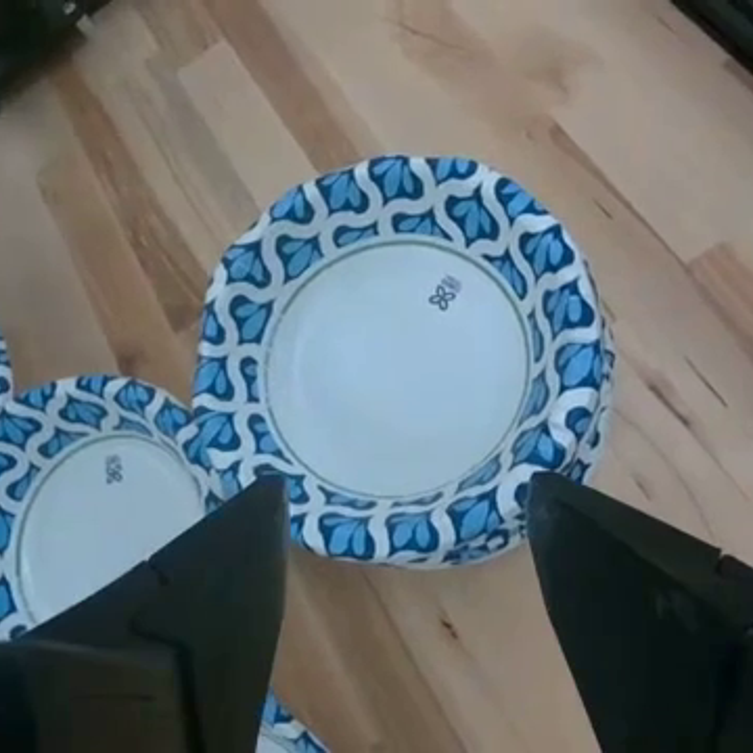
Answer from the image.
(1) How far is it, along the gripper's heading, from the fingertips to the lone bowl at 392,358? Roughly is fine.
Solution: 23 cm
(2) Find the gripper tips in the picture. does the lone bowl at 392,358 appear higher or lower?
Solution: higher
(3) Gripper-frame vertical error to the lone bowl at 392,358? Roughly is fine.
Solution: down: 5 cm
